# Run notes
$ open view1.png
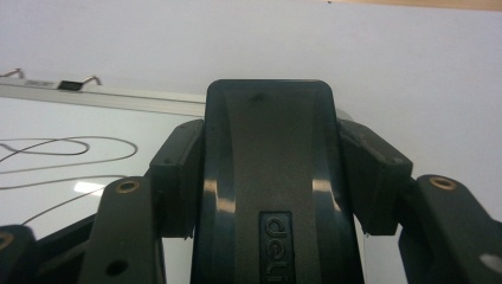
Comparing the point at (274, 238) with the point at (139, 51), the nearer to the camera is the point at (274, 238).
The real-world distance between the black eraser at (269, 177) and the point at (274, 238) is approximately 2 centimetres.
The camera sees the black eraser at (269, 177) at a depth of 8 centimetres.
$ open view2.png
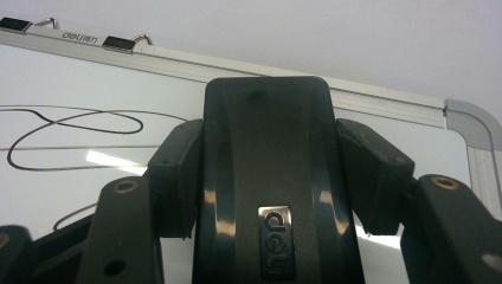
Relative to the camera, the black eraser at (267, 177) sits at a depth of 8 centimetres.
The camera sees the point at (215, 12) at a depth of 18 centimetres.
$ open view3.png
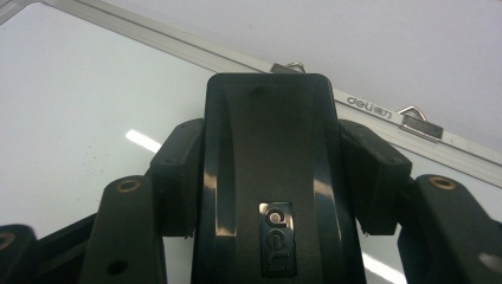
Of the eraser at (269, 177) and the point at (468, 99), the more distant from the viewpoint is the point at (468, 99).
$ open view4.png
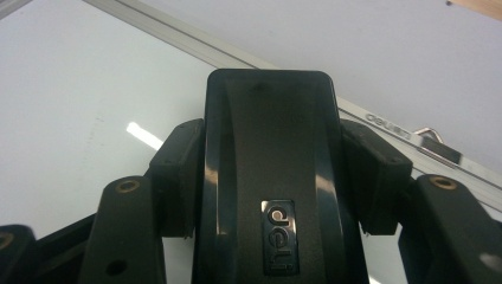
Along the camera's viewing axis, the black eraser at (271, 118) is 9 centimetres out.
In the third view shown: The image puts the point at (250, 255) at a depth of 7 centimetres.
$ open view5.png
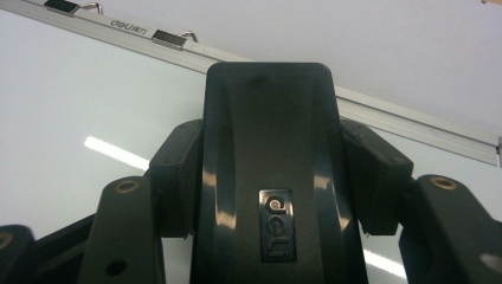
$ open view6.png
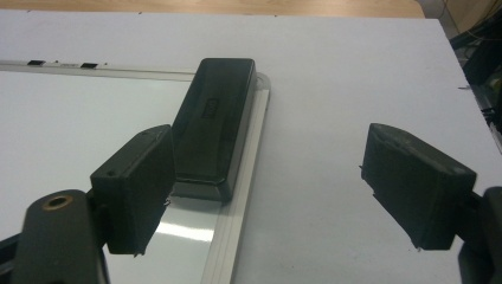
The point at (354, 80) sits 26 centimetres from the camera.
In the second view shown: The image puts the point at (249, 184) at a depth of 8 centimetres.
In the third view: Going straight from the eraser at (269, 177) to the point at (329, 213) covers 2 centimetres.
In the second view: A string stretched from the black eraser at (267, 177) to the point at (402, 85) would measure 12 centimetres.
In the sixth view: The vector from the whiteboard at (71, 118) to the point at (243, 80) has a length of 17 centimetres.
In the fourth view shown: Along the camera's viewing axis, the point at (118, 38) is 14 centimetres out.
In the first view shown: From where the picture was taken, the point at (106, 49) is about 23 centimetres away.
